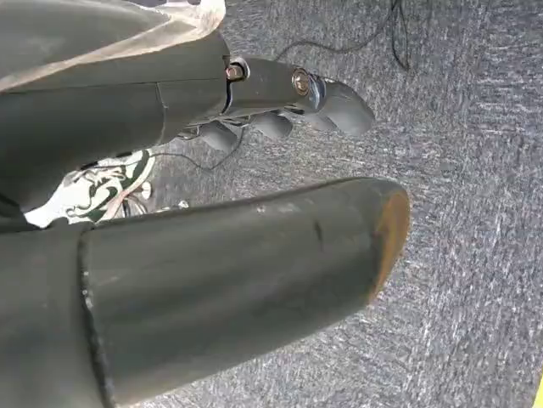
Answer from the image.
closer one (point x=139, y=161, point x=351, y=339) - point x=351, y=339
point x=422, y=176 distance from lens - 54.5 centimetres
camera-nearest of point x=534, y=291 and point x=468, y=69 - point x=534, y=291
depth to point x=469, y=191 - 50.2 centimetres
